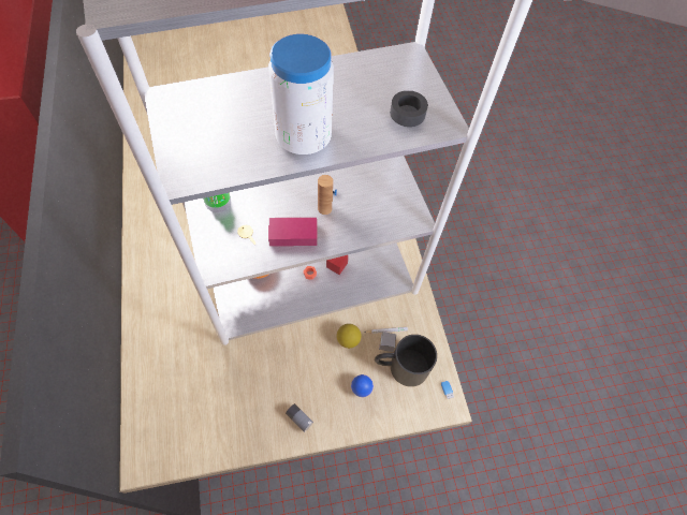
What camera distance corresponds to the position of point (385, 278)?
1.147m

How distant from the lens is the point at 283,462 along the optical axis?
1.674 meters

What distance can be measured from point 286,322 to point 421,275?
29.7 centimetres

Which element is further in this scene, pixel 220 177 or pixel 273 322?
pixel 273 322

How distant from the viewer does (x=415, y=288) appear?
3.660 feet

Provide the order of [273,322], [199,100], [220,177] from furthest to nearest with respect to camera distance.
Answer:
[273,322], [199,100], [220,177]

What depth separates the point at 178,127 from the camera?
701mm

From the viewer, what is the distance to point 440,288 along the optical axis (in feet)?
6.585

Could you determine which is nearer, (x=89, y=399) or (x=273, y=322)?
(x=89, y=399)

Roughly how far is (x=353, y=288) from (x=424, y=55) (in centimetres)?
51.6

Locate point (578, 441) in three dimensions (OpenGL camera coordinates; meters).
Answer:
(0.787, -0.618, -1.747)

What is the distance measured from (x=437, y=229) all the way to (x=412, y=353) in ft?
0.972

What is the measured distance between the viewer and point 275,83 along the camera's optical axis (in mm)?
592

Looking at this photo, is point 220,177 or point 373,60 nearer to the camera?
point 220,177

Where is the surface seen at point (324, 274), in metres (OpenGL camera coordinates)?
(-0.041, -0.037, -1.145)

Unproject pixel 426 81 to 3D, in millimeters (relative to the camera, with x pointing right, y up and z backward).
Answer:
(122, 259, -765)

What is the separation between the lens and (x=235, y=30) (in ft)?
5.065

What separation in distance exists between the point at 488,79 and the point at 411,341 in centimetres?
56.1

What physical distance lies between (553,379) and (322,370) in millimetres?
1140

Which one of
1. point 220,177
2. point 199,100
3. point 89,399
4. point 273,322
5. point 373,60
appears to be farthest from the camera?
point 273,322

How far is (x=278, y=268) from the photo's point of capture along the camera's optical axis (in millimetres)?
875

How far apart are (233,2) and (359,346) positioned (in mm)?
756

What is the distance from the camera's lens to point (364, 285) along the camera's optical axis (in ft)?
3.725
